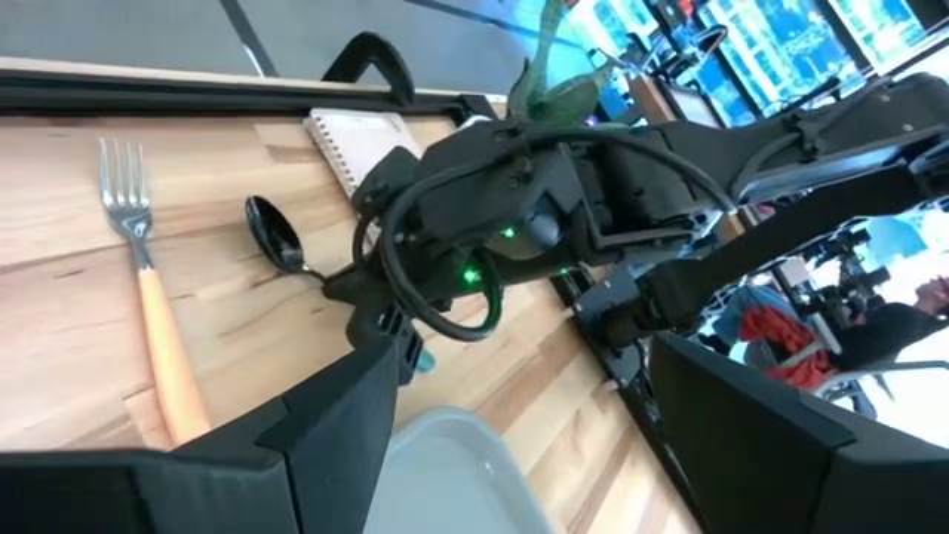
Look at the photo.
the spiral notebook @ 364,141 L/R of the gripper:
Left.
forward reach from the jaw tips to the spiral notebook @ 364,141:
399 millimetres.
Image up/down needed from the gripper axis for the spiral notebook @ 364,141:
Up.
